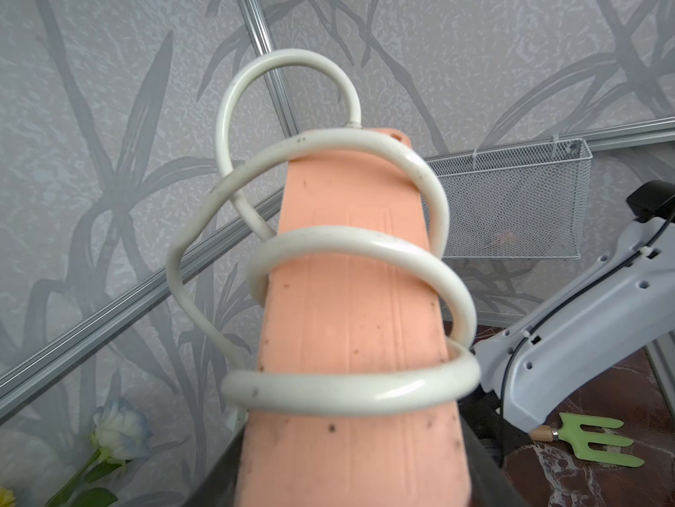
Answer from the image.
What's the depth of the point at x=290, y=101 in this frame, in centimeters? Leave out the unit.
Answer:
72.5
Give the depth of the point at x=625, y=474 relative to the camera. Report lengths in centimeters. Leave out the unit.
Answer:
38.9
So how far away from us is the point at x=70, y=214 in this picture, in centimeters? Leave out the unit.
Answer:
41.5
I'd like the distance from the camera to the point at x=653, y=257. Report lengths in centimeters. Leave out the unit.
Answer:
19.1
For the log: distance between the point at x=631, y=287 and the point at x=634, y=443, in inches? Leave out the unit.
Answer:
16.5
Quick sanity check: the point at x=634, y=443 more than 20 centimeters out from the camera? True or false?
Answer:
true
